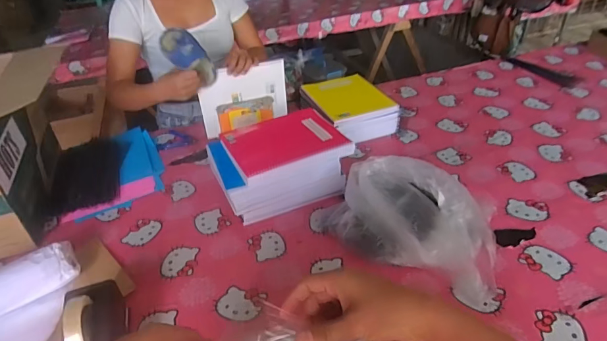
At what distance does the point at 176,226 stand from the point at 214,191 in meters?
0.138

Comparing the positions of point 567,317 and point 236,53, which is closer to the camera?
point 567,317

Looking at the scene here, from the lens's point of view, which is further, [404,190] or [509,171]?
[509,171]

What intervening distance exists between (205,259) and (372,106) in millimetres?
679

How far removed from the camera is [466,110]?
1301 millimetres

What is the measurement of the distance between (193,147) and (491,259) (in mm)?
864

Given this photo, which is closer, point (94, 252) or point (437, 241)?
point (437, 241)

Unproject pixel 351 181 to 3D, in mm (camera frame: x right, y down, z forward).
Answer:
(106, 24, 871)

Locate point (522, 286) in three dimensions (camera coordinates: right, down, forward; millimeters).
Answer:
(402, 212, 728)

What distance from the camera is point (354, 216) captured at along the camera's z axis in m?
0.806

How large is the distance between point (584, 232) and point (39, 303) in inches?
42.91

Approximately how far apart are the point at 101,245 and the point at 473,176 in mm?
895

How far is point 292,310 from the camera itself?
411mm

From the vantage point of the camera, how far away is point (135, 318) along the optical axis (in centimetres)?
70.9

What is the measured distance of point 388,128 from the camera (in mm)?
1166

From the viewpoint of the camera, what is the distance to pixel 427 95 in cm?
140.0

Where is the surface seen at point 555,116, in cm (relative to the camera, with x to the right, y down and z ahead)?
(78.2, -16.6, 123.0)

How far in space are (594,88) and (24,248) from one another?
171.7cm

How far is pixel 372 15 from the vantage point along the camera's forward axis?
2.457 meters

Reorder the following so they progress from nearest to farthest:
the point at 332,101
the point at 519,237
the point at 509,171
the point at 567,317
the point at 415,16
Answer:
the point at 567,317 → the point at 519,237 → the point at 509,171 → the point at 332,101 → the point at 415,16

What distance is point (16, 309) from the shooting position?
724mm

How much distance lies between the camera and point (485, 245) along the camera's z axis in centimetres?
71.3

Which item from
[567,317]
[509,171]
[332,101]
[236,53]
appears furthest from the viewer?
[332,101]
